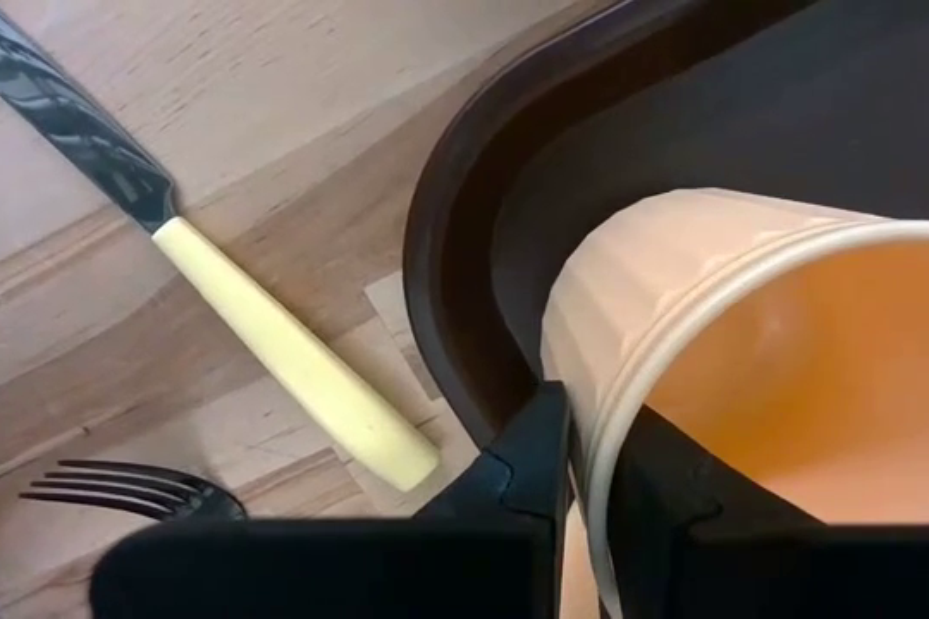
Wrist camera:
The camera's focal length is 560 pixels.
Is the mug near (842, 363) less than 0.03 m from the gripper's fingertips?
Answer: No
